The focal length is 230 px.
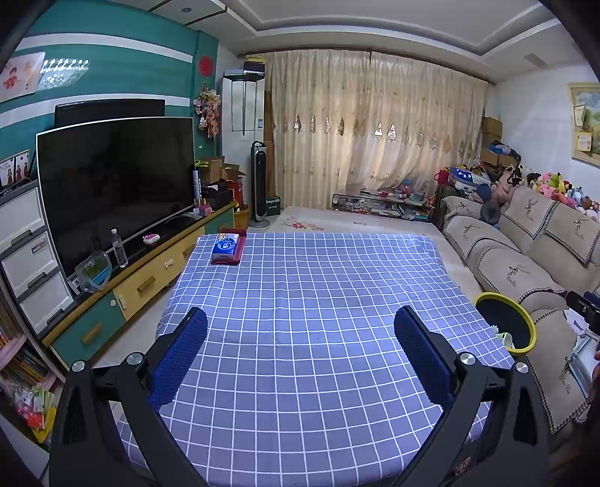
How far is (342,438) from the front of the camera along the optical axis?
18.9 centimetres

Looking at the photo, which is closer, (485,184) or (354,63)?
(485,184)

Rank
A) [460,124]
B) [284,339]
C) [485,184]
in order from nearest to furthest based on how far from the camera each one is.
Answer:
[284,339] → [485,184] → [460,124]

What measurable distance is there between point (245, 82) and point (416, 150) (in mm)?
2220

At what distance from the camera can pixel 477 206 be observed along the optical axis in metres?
1.80

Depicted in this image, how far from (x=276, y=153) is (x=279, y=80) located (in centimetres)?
102.0

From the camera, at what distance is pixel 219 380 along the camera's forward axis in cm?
25.4

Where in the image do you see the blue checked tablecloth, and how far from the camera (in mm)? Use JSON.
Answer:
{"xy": [311, 300], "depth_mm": 417}

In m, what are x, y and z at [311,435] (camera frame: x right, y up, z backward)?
(0.015, -0.211, -0.194)

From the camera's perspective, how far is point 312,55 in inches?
85.64

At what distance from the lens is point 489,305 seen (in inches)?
18.61

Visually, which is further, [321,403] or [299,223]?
[299,223]

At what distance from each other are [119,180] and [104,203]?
18.7 cm

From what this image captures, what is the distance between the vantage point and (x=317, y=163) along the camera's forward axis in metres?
2.83

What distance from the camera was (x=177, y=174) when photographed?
170.5cm

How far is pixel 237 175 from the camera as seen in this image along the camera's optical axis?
2342 millimetres

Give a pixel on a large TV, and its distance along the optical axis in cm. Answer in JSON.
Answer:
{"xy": [113, 180], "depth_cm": 109.6}

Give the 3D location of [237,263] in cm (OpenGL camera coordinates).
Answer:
(-13.9, -3.7, -52.2)

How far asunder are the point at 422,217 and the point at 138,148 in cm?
287.4

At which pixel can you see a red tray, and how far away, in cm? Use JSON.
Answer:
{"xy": [240, 248], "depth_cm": 55.8}
